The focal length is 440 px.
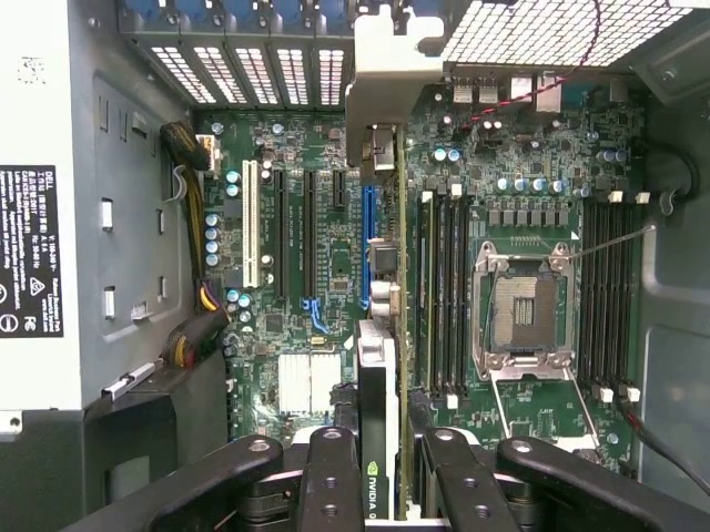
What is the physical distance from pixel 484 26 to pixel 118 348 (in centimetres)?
24.4

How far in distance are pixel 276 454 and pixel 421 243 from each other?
233mm

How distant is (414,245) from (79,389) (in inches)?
8.69

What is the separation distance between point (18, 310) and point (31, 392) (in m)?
0.032

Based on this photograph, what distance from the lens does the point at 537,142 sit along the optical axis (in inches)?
12.44

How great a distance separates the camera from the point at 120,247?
20.2 cm

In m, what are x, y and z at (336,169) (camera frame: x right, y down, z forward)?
(-0.012, -0.073, 0.311)

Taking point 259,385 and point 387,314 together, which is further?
point 259,385

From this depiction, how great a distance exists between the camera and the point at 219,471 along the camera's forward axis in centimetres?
8.8

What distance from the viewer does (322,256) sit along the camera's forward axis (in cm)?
31.3

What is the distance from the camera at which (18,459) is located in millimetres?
165

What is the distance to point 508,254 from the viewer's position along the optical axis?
12.61 inches

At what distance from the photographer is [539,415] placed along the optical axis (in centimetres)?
33.0

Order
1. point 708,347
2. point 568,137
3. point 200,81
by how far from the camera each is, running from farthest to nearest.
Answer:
point 568,137
point 708,347
point 200,81

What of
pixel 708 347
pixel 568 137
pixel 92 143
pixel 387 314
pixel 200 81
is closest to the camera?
pixel 387 314

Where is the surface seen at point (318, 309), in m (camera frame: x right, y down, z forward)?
(-0.025, 0.027, 0.314)

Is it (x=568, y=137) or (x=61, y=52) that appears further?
(x=568, y=137)

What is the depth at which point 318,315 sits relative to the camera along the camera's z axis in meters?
0.305

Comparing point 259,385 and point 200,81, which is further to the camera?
point 259,385

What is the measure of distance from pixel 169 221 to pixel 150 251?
0.033 m

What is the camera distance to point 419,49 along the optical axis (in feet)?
0.364

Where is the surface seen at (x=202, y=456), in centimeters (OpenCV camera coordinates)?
(-8.4, 10.2, 24.0)

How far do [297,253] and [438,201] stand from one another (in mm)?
105
